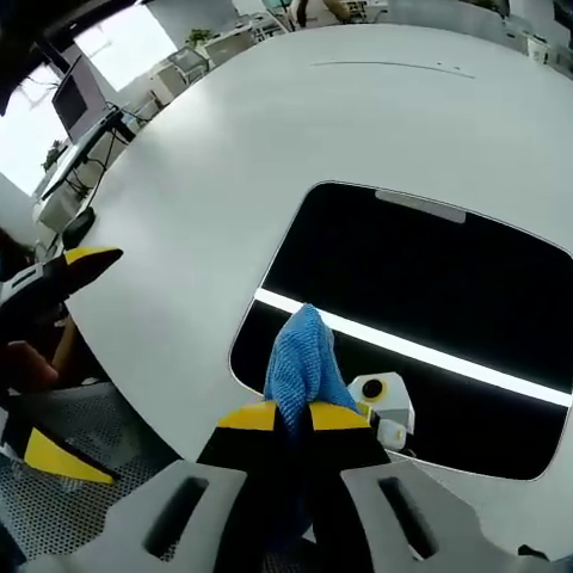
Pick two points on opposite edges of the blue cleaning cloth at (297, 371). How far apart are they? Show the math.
Physical span ≈ 3.4 cm
Edge pixels: (265, 386), (333, 356)
Span in pixels = sqrt((333 - 265)^2 + (386 - 356)^2) = 74 px
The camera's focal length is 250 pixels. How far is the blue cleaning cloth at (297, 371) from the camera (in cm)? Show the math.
Distance = focal length * physical span / span in pixels = 250 * 3.4 / 74 = 11.5 cm
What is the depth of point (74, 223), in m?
0.366
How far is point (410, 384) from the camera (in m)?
0.114
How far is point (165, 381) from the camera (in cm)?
17.3
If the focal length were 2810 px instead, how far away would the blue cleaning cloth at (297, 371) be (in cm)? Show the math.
Distance = focal length * physical span / span in pixels = 2810 * 3.4 / 74 = 129.1 cm
